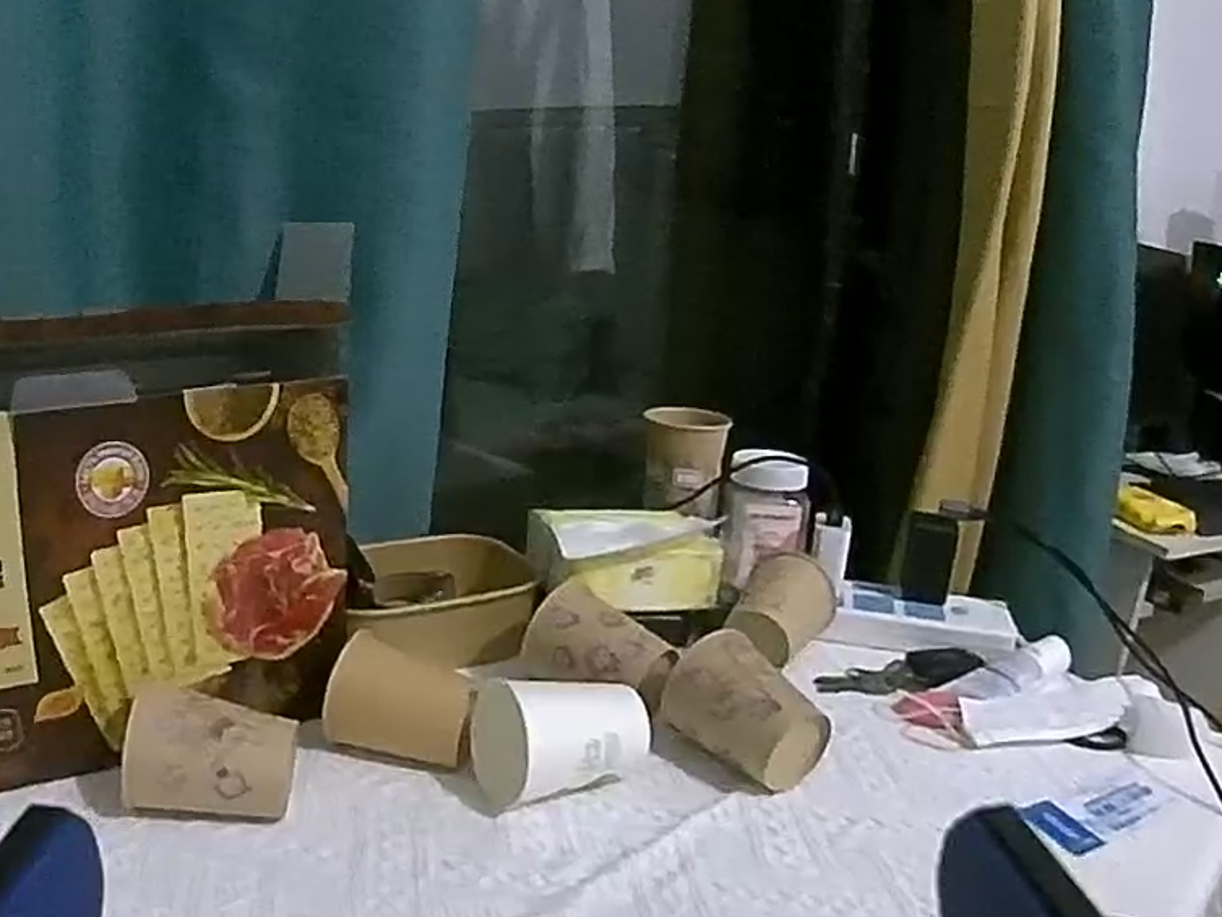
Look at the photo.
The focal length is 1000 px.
Q: If I nudge the brown paper cup seen at x=731, y=703 closer to the white cup seen at x=541, y=739, which way does it travel in the photo, right or left?
A: Left.
Q: Suppose a straight sweep across the picture passes the brown paper cup seen at x=731, y=703 and then the white cup seen at x=541, y=739. Does it end on the right or left side?
A: Left.
